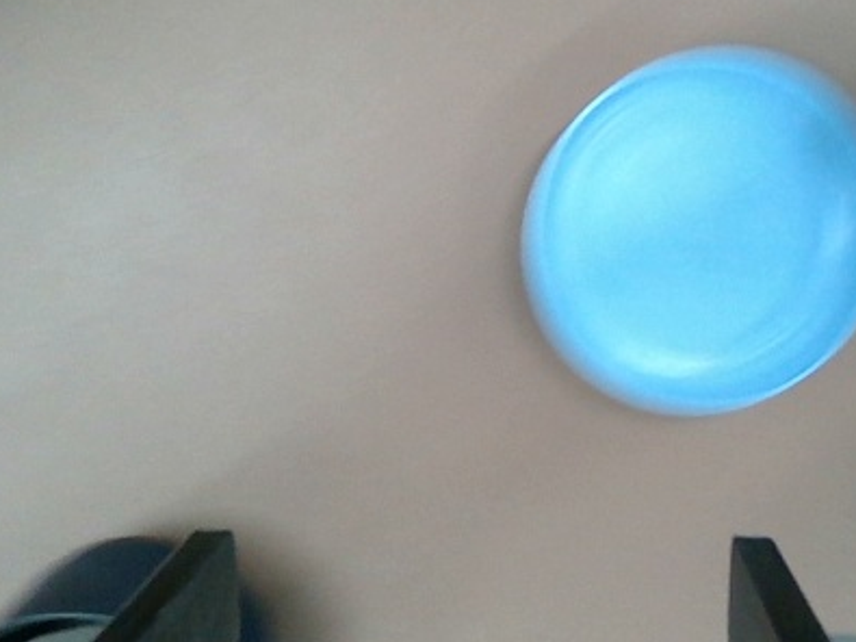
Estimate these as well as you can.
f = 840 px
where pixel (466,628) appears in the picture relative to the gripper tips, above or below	below
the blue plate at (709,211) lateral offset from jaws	right by 0.107 metres
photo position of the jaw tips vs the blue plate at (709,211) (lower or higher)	lower
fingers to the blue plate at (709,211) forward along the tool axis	0.316 metres
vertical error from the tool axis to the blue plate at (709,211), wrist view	up by 0.043 metres
